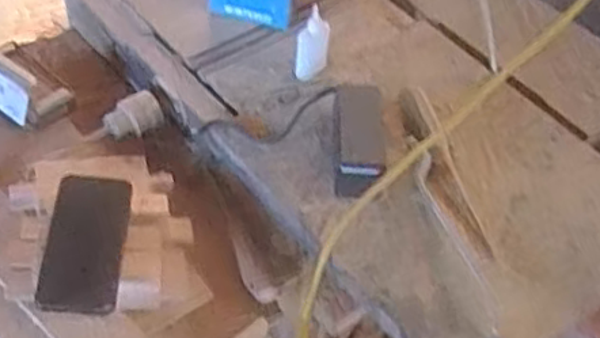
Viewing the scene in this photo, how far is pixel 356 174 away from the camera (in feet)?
2.654

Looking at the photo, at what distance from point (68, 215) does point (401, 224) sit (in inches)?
13.41

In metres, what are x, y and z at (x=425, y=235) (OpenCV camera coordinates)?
(0.129, 0.068, 0.831)

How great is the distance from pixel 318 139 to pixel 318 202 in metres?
0.092

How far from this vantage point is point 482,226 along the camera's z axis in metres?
0.844

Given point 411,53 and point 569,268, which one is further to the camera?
point 411,53

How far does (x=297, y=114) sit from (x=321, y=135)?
35 millimetres

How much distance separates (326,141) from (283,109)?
6.8 cm

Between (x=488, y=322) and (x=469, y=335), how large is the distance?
0.89 inches

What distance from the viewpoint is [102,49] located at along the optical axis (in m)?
1.069

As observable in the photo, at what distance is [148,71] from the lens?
3.258 ft

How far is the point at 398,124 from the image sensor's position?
92.8cm

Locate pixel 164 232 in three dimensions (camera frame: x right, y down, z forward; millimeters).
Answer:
(-141, 66, 820)

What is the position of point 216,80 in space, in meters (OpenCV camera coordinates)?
(-0.102, -0.107, 0.959)

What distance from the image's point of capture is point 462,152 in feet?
2.943

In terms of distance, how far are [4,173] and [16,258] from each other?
137 mm

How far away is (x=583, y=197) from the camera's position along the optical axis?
882mm

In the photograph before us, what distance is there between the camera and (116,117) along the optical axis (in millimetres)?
931

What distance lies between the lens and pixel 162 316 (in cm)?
80.6

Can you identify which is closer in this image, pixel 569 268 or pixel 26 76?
pixel 569 268
